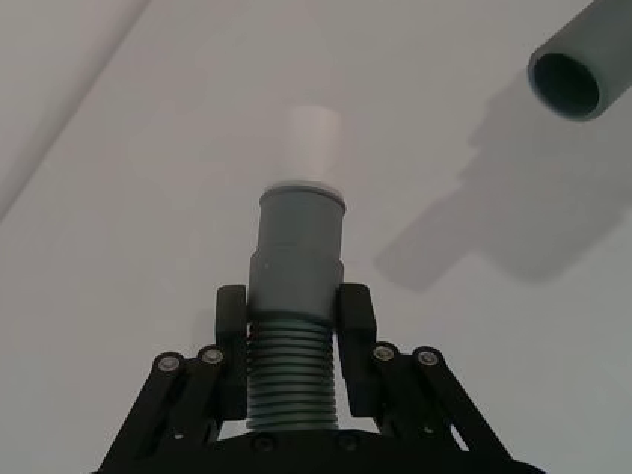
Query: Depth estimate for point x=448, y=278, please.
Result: 26.5 cm
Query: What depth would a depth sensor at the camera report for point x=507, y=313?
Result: 25.5 cm
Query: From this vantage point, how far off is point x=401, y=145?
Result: 30.4 cm
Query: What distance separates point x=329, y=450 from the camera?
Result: 10.3 cm
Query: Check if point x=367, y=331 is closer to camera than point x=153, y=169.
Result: yes
